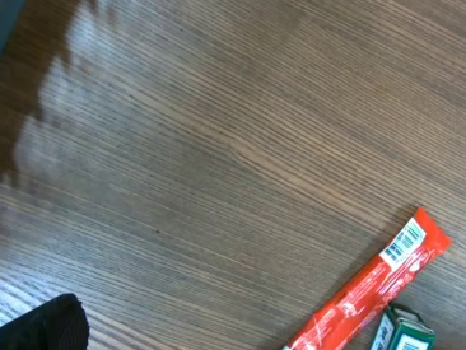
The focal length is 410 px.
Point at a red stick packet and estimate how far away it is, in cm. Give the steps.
Pixel: (359, 302)
Edge pixels: (336, 294), (366, 324)
Size in the image = √((366 - 336)² + (324 - 294)²) = 42 px
True size ≈ 2.7 cm
Distance from the camera = focal length · true size / size in the image = 410 · 2.7 / 42 = 26.4 cm
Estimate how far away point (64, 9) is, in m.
0.23
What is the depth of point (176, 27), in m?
0.24
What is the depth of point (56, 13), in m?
0.23
